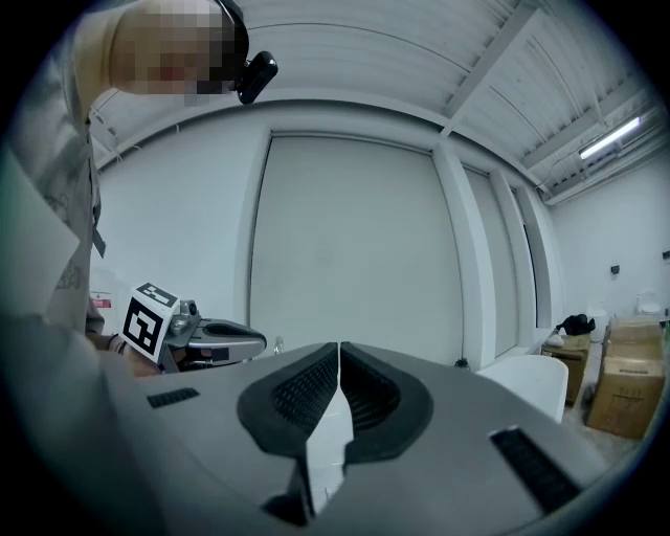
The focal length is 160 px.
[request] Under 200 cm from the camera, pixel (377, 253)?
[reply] yes
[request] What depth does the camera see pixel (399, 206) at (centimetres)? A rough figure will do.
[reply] 112
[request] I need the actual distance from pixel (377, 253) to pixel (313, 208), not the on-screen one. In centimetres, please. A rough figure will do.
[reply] 52
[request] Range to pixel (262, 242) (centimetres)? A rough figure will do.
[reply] 91
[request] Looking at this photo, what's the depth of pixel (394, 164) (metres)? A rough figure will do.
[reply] 1.21
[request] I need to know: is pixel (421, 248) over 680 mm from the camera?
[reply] yes
